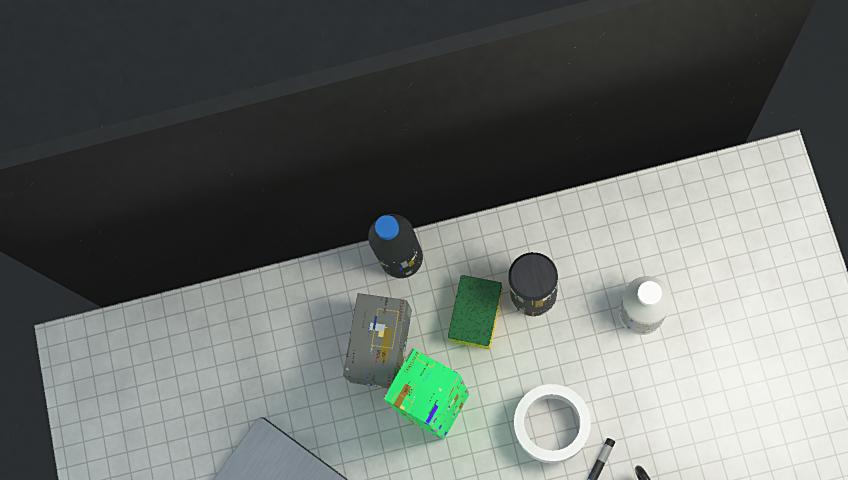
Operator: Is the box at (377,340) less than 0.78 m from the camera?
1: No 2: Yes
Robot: 1: No
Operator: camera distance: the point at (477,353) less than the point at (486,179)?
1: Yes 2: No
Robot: 1: Yes
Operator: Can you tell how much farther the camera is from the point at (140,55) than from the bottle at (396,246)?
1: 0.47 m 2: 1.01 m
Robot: 2: 1.01 m
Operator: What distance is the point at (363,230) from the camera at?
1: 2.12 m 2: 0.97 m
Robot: 1: 2.12 m
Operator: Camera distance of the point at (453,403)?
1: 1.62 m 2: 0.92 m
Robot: 1: 1.62 m
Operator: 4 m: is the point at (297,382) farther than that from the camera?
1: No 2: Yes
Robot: 1: No
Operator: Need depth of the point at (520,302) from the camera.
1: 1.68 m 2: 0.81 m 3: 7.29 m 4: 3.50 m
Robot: 1: 1.68 m
